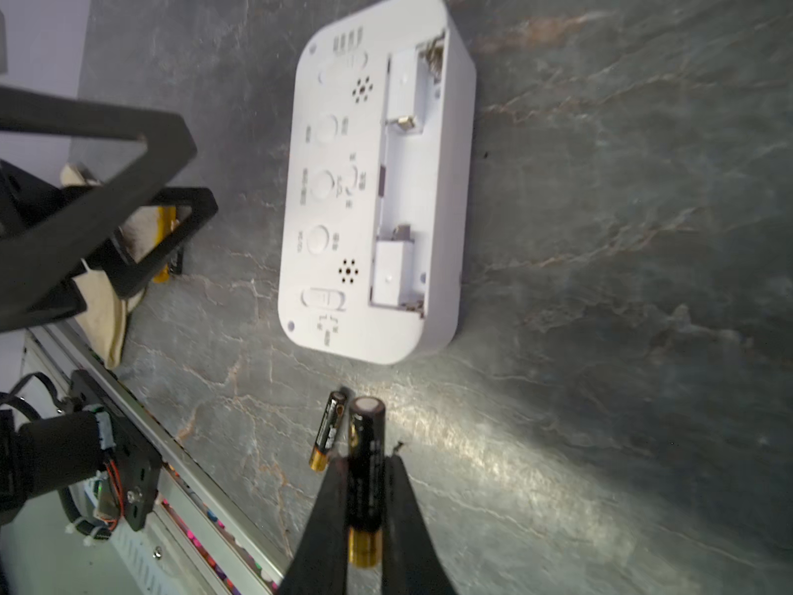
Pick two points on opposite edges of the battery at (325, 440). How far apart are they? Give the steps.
True size: about 4.6 cm
Edges: (316, 471), (340, 392)
Size in the image = sqrt((340 - 316)^2 + (471 - 392)^2) = 83 px
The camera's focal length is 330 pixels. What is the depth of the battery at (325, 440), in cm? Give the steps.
Distance = focal length * true size / size in the image = 330 * 4.6 / 83 = 18.3 cm
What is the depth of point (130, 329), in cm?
33.5
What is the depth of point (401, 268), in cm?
12.8
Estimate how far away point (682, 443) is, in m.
0.116
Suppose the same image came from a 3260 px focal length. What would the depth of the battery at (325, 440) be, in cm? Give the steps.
Distance = focal length * true size / size in the image = 3260 * 4.6 / 83 = 180.7 cm
